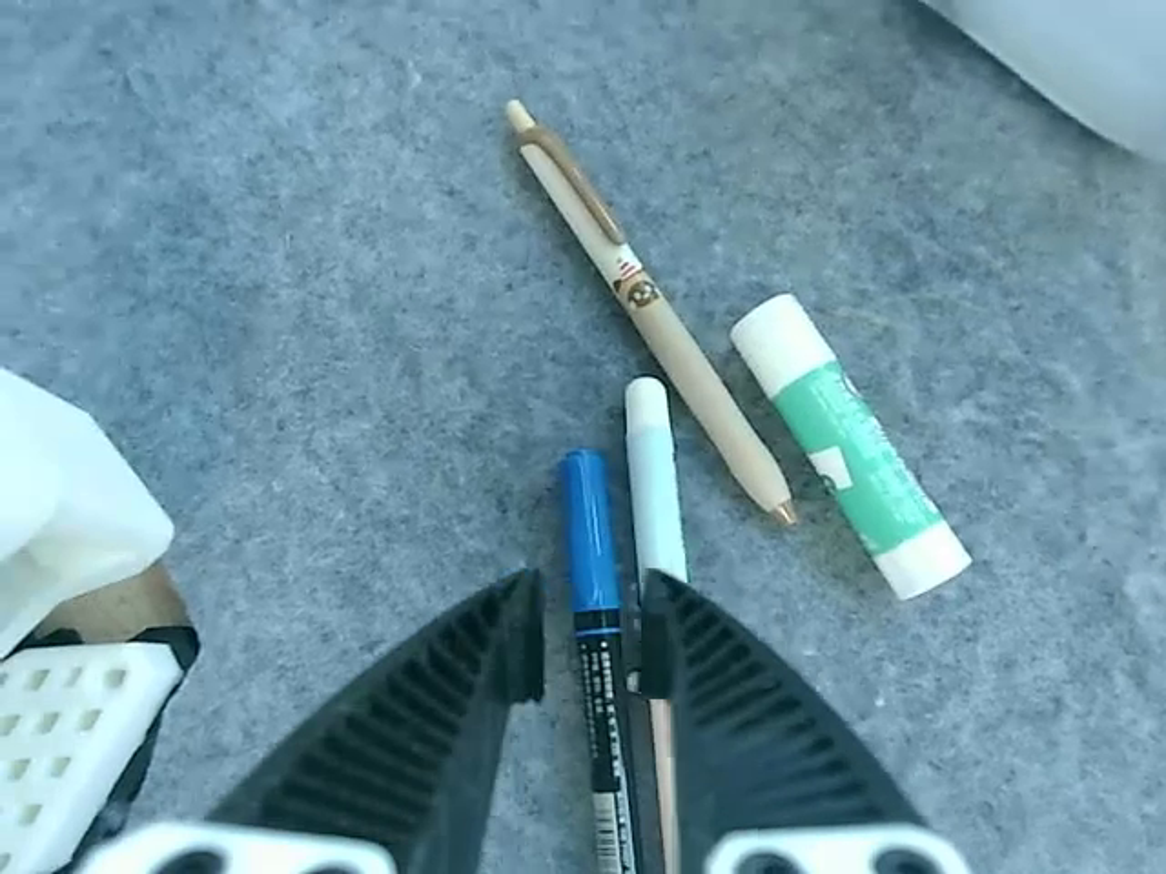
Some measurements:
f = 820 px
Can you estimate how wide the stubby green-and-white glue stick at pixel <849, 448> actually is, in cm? 1.9cm
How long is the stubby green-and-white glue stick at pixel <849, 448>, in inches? 3.1in
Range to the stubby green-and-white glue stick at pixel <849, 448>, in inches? 7.8in
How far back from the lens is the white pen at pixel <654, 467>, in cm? 20.6cm
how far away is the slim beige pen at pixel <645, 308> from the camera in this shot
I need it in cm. 21.7cm
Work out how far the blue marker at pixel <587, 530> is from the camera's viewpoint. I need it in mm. 202mm
